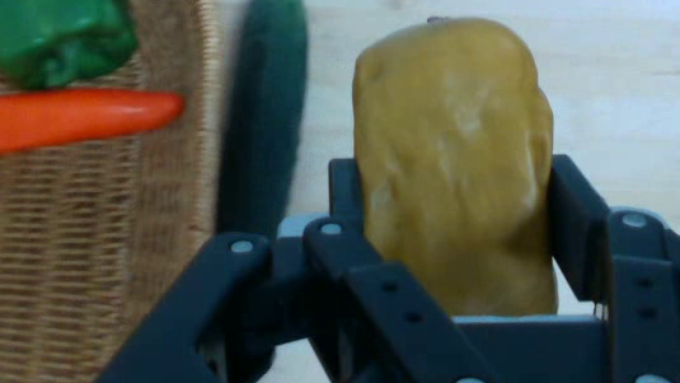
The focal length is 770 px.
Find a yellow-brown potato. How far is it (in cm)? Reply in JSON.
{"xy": [455, 148], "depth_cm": 17.7}
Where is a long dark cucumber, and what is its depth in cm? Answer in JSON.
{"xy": [265, 110], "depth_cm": 40.0}
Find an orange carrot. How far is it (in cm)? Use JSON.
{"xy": [40, 122], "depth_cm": 38.7}
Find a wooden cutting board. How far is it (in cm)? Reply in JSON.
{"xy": [631, 46], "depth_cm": 46.2}
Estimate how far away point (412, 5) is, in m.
0.460
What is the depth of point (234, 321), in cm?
13.0
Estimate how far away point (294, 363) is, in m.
0.395
